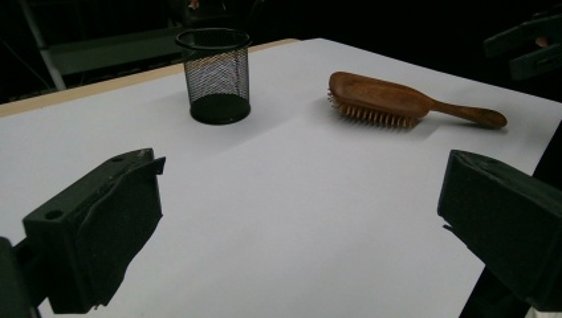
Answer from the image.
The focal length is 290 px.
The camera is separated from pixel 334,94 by 361 millimetres.
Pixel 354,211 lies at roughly 262 millimetres from the camera.
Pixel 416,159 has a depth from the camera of 329 millimetres.
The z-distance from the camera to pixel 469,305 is 195 millimetres.
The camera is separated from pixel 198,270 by 209 millimetres.
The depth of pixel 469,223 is 83 millimetres.
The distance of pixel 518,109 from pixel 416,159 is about 259 millimetres.
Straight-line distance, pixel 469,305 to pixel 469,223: 158 millimetres.
